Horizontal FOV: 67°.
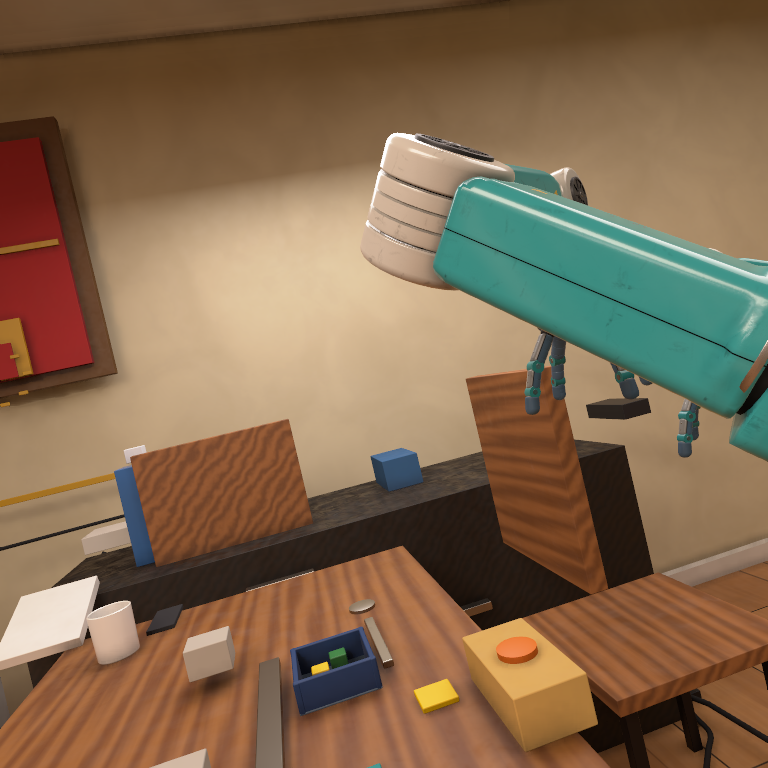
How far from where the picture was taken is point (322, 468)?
231.6cm

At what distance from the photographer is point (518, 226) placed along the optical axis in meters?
0.347

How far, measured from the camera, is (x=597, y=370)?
2.565 m

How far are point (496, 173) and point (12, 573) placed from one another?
2368 mm

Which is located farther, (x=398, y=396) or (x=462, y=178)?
(x=398, y=396)

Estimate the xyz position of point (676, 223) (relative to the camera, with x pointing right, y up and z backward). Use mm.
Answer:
(1348, 740, -2668)

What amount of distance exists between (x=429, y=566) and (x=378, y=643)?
695 mm

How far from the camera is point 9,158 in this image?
6.651ft

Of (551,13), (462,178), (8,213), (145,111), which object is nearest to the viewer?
(462,178)

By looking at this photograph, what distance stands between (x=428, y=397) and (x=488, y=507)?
822 millimetres

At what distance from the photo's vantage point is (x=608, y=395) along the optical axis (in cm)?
257.2

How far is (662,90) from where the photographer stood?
2678mm

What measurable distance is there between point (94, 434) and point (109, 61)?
1422 mm

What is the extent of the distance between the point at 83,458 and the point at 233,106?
1.479 meters

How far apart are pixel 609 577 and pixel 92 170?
2.294 m

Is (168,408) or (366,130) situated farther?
(366,130)

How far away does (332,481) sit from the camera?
7.618ft

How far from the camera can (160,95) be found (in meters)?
2.244

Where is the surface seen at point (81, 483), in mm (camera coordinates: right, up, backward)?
(-1059, -348, -2027)

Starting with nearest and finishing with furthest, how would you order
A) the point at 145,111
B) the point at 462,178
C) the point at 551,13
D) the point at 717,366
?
the point at 717,366, the point at 462,178, the point at 145,111, the point at 551,13

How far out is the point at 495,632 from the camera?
780 millimetres

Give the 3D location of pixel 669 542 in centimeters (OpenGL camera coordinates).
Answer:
(128.5, -71.3, -260.6)

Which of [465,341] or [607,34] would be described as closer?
[465,341]
